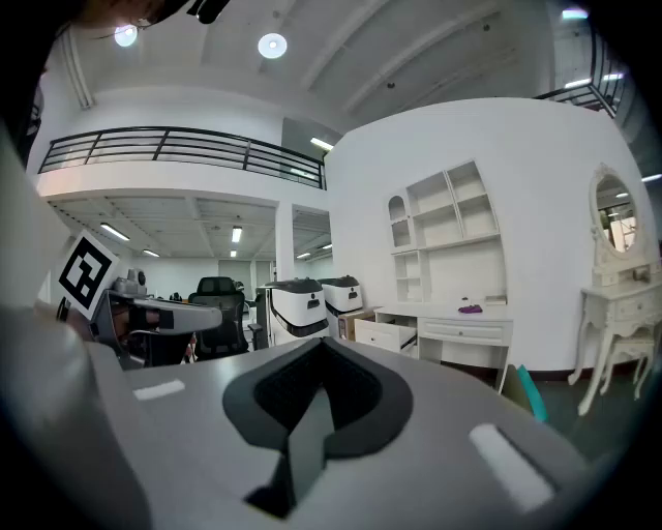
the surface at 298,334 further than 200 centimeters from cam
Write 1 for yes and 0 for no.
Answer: 0
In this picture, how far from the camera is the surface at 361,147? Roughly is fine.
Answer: That's 212 centimeters.
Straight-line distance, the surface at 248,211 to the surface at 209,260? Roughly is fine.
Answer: Just about 333 centimeters.
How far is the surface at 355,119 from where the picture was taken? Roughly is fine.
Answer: It's about 334 centimeters away.
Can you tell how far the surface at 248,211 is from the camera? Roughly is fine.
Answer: Looks like 284 centimeters.
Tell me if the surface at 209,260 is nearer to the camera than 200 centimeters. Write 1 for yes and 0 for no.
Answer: 0
